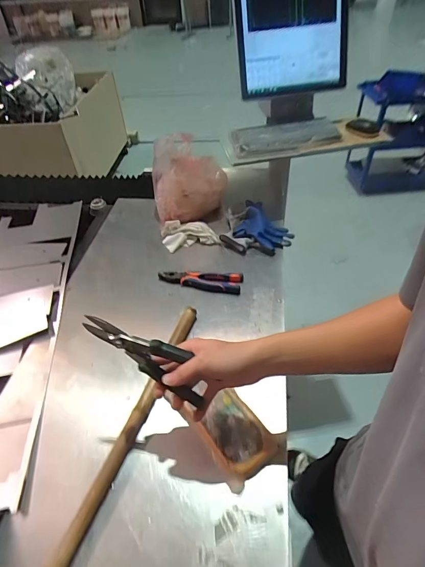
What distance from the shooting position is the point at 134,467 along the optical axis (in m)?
0.530

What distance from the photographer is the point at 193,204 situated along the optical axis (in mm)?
929

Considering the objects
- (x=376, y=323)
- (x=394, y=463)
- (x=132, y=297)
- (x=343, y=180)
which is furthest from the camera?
(x=343, y=180)

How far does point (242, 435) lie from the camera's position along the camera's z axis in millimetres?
536

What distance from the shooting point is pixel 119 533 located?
1.539 ft

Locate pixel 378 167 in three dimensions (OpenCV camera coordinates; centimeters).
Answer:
(104.9, -73.3, 221.8)

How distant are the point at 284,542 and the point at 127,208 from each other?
830 mm

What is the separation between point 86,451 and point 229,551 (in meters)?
0.252

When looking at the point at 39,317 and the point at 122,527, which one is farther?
the point at 39,317

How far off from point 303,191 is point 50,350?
1.756 meters

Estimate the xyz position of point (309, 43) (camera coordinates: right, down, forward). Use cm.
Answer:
(23.5, -57.8, 84.8)

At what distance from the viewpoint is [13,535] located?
0.474 meters

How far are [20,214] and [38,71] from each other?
3.839 feet

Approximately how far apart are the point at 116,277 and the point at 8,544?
0.522 meters

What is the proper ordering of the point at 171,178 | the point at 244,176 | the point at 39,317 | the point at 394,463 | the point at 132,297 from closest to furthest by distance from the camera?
the point at 394,463
the point at 39,317
the point at 132,297
the point at 171,178
the point at 244,176

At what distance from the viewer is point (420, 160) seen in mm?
2241

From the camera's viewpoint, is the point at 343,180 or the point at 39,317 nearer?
the point at 39,317

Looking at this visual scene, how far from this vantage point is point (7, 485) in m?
0.512

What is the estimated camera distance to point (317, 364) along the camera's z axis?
0.463m

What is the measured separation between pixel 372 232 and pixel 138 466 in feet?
6.812

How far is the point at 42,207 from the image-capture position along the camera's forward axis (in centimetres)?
104.6

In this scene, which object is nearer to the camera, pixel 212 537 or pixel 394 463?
pixel 394 463

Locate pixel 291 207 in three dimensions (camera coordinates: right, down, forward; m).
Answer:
(0.474, -0.453, 2.099)
